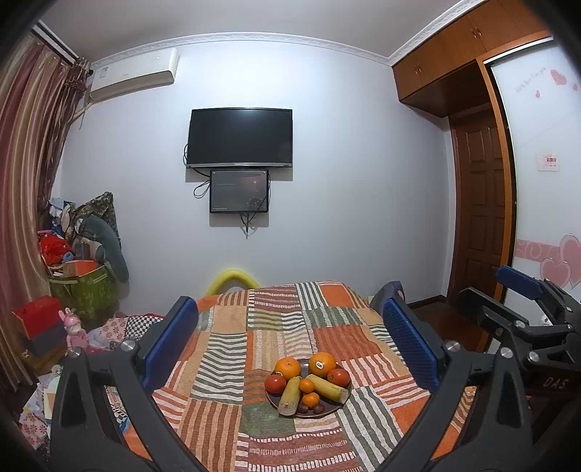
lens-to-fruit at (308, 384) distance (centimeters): 39
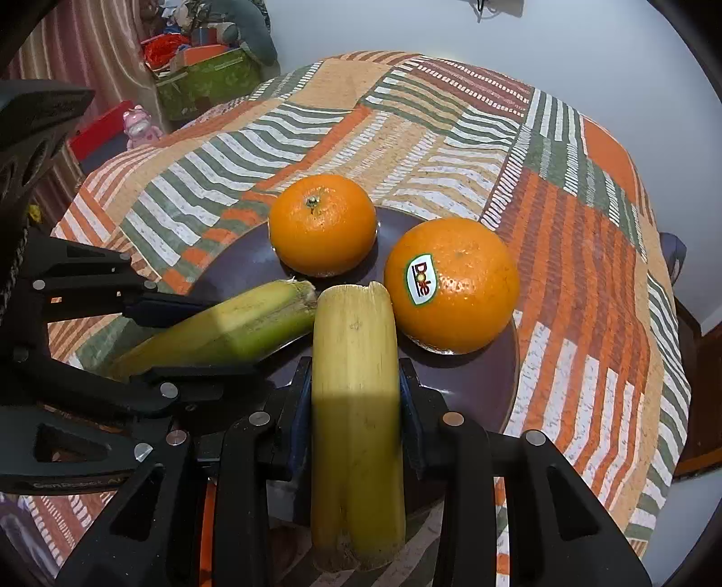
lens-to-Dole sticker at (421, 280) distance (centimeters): 11
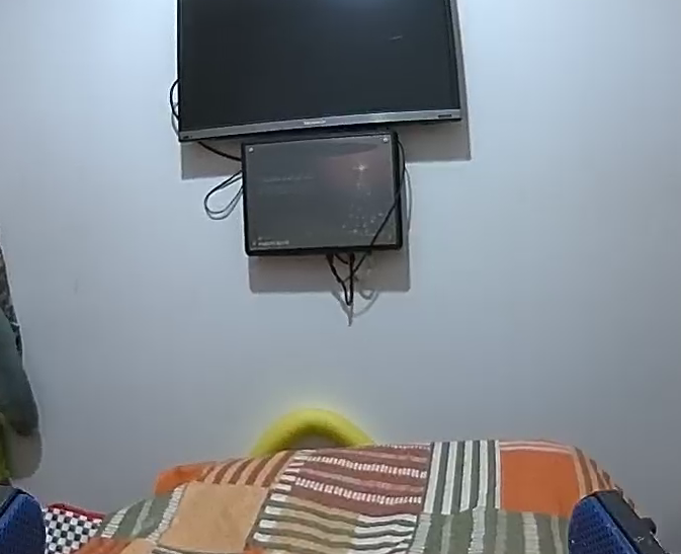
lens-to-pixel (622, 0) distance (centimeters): 148
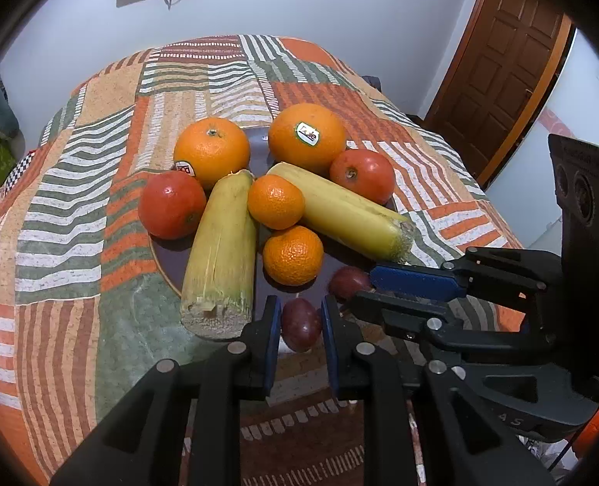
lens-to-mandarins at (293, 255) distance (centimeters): 13
